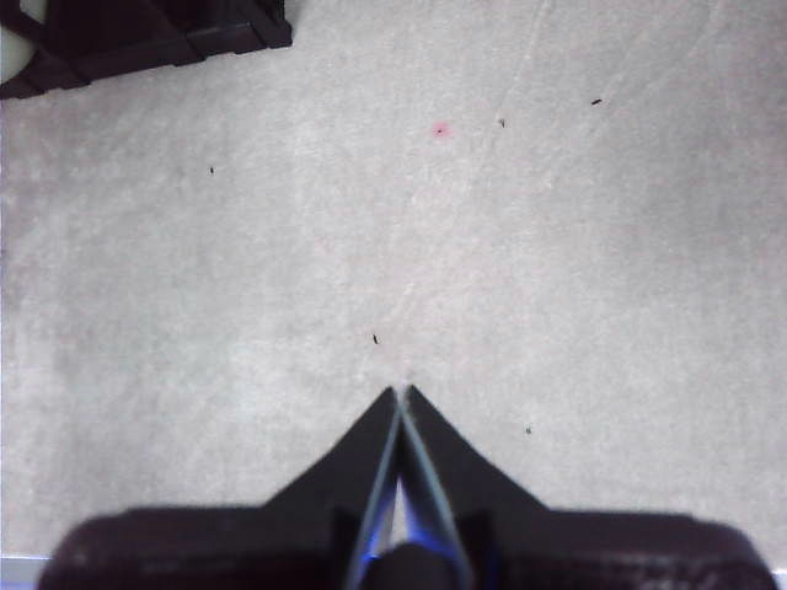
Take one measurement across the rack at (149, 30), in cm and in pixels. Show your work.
Physical size ≈ 16.7 cm
Opposite edges: (25, 49), (264, 49)
Size in pixels = 264 - 25 = 239 px
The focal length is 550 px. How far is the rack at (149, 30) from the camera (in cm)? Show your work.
Depth = focal length × physical size / size in pixels = 550 × 16.7 / 239 = 38.4 cm
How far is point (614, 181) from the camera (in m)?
0.304
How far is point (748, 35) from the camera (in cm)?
29.3
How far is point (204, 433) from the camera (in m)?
0.360
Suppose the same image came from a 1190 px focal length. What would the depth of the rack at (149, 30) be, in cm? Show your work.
Depth = focal length × physical size / size in pixels = 1190 × 16.7 / 239 = 83.2 cm
